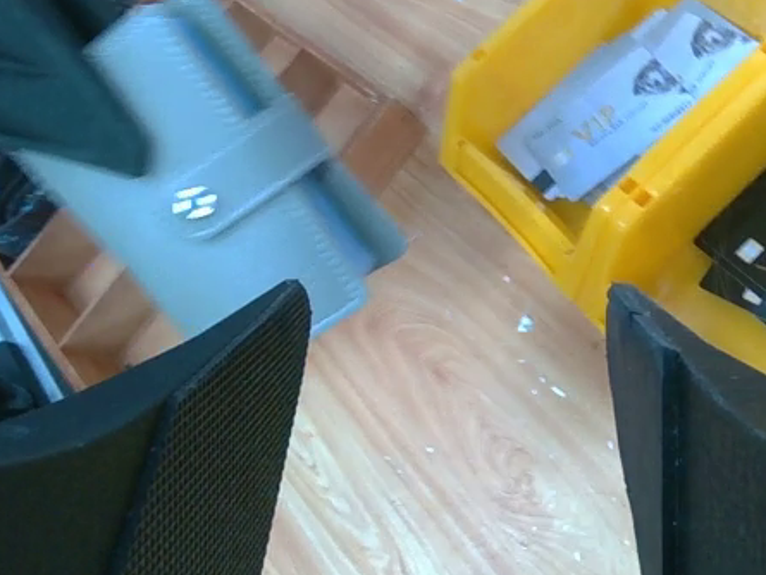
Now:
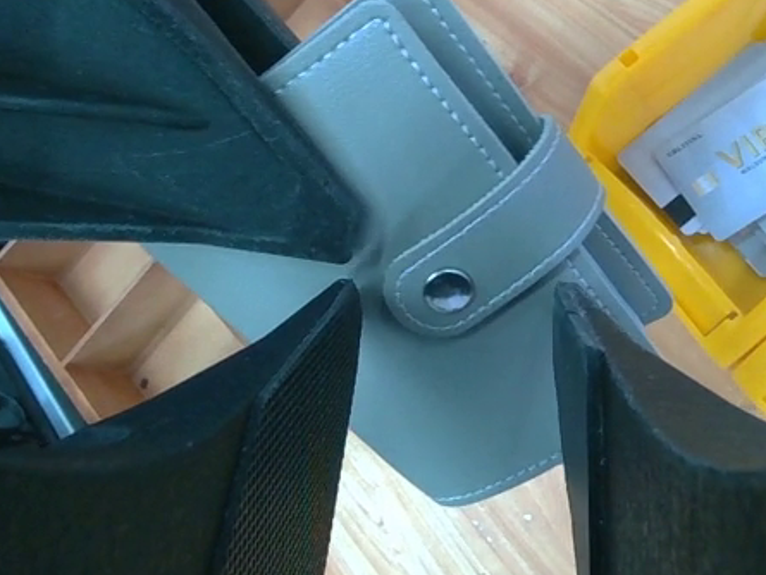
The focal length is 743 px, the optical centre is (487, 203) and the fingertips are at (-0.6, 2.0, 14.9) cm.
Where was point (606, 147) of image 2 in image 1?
[484, 134]
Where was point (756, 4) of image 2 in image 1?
[597, 11]
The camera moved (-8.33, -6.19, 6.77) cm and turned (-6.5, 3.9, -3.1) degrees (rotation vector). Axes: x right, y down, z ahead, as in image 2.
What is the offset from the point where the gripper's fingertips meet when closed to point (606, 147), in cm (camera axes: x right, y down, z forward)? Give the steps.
Match in image 1: (484, 134)
Lens distortion: small
Corrected for the turn = (484, 134) rotated by (6.5, -3.9, 3.1) degrees = (439, 46)
Parallax in x = 439 − 606 = -167 px
Pixels from centre = 439 − 487 = -48 px
Depth = (focal length × move right − pixels from centre × move ahead) / parallax = (743 × (-8.33) − (-48) × 6.77) / (-167) = (-6189.19 − (-324.96)) / (-167) = -5864.23 / (-167) = 35.1 cm
Right of the camera = (x − centre x) × depth / focal length = (606 − 487) × 35.1 / 743 = 5.6 cm
Down from the camera = (y − centre y) × depth / focal length = (147 − 203) × 35.1 / 743 = -2.6 cm
From the fingertips = (right, down, depth) − fingertips = (5.6, -2.6, 35.1) − (-0.6, 2.0, 14.9) = (6.2, -4.6, 20.2) cm
Would the fingertips close on that exact spot? no
